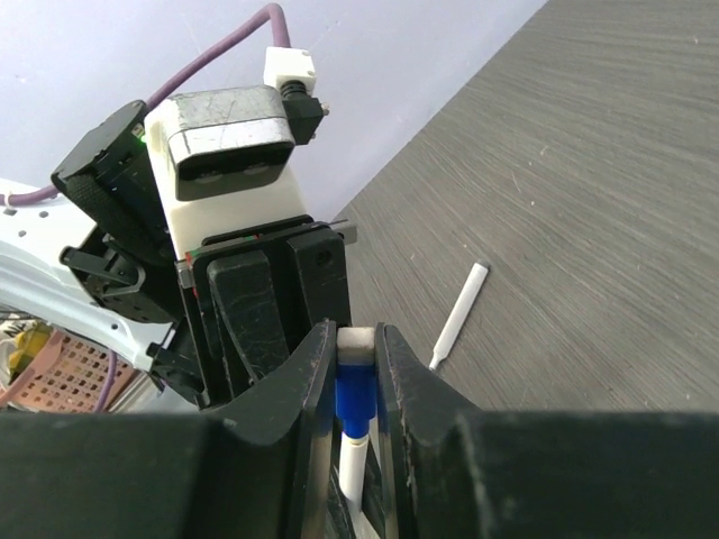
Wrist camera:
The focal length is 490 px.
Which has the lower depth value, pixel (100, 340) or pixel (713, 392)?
The nearer one is pixel (713, 392).
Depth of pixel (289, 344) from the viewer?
Approximately 20.0 cm.
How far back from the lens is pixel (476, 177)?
51.7 cm from the camera.
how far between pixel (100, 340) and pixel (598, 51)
I get 55.7 cm.
